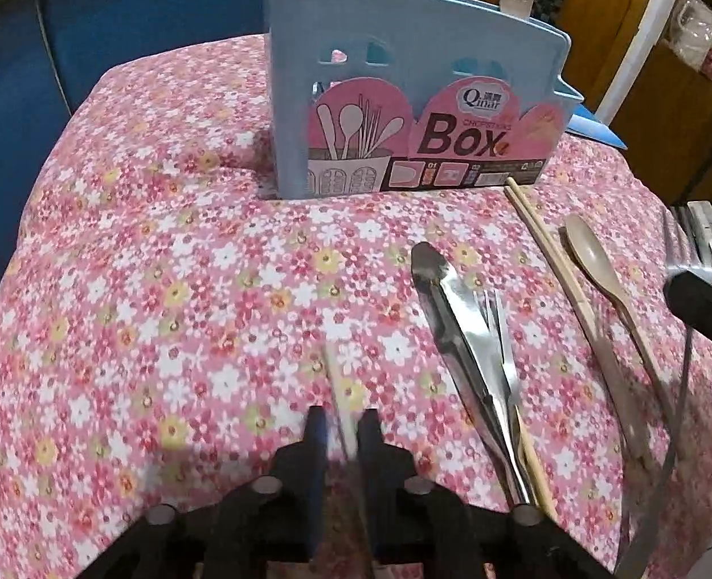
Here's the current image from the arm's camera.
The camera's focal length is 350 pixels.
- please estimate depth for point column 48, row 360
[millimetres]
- It's about 116 millimetres away.
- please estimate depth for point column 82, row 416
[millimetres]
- It's about 106 millimetres away.
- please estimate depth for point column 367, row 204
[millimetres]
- It's about 182 millimetres away.
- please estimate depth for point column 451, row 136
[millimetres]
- It's about 167 millimetres away.
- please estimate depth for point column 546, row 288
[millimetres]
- It's about 166 millimetres away.
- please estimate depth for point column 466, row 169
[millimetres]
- It's about 191 millimetres away.
